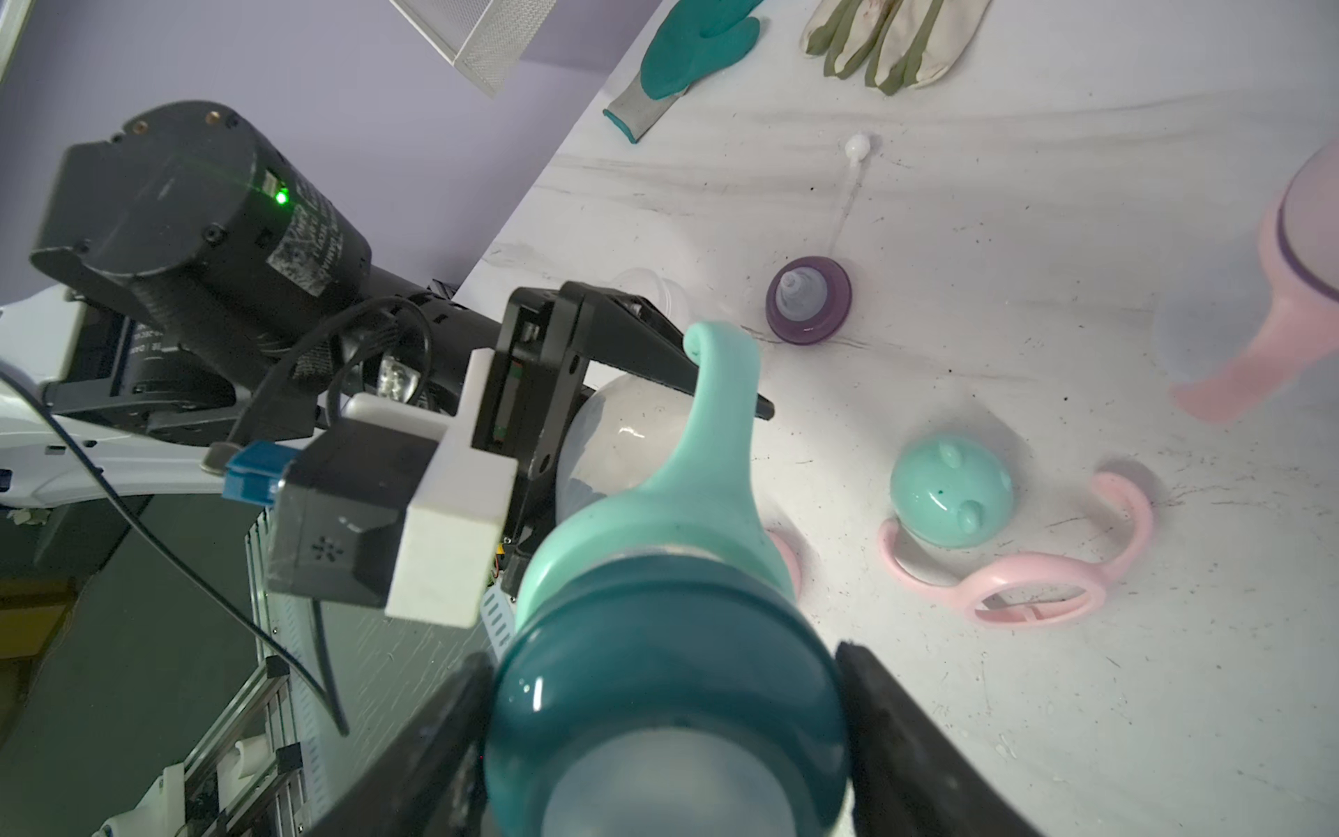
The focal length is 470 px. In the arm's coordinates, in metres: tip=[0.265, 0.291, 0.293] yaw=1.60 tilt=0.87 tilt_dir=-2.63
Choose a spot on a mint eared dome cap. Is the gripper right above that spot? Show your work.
Mint eared dome cap: at (950, 493)
Where the gripper would land: (664, 676)
Error right in the image ≈ 0.063 m
Error up in the image ≈ 0.056 m
Image right, in the arm's axes = (cos(yaw), sin(yaw)) = (cos(1.60), sin(1.60)) = (-0.029, 1.000)
Image up, in the arm's axes = (-sin(yaw), cos(yaw)) = (-1.000, -0.029)
Move = error right × image right + error up × image up = 0.063 × (-0.029, 1.000) + 0.056 × (-1.000, -0.029) = (-0.058, 0.061) m
New position = tip + move = (0.265, 0.291) + (-0.058, 0.061) = (0.207, 0.352) m
Length of the move = √((-0.058)² + 0.061²) = 0.084 m
Lined up (within 0.02 m)? 0.084 ≥ 0.02, so no
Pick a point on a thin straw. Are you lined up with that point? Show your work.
Thin straw: at (853, 176)
Where the gripper would land: (664, 676)
Error right in the image ≈ 0.029 m
Error up in the image ≈ 0.306 m
Image right, in the arm's axes = (cos(yaw), sin(yaw)) = (cos(1.60), sin(1.60)) = (-0.029, 1.000)
Image up, in the arm's axes = (-sin(yaw), cos(yaw)) = (-1.000, -0.029)
Move = error right × image right + error up × image up = 0.029 × (-0.029, 1.000) + 0.306 × (-1.000, -0.029) = (-0.307, 0.020) m
New position = tip + move = (0.265, 0.291) + (-0.307, 0.020) = (-0.042, 0.311) m
Length of the move = √((-0.307)² + 0.020²) = 0.308 m
Lined up (within 0.02 m)? 0.308 ≥ 0.02, so no
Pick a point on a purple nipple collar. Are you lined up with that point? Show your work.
Purple nipple collar: at (810, 301)
Where the gripper would land: (664, 676)
Error right in the image ≈ -0.009 m (measured in the arm's xy plane; from this camera angle, the point appears right of the landing spot)
Error up in the image ≈ 0.197 m
Image right, in the arm's axes = (cos(yaw), sin(yaw)) = (cos(1.60), sin(1.60)) = (-0.029, 1.000)
Image up, in the arm's axes = (-sin(yaw), cos(yaw)) = (-1.000, -0.029)
Move = error right × image right + error up × image up = -0.009 × (-0.029, 1.000) + 0.197 × (-1.000, -0.029) = (-0.197, -0.015) m
New position = tip + move = (0.265, 0.291) + (-0.197, -0.015) = (0.068, 0.276) m
Length of the move = √((-0.197)² + (-0.015)²) = 0.198 m
Lined up (within 0.02 m)? 0.198 ≥ 0.02, so no
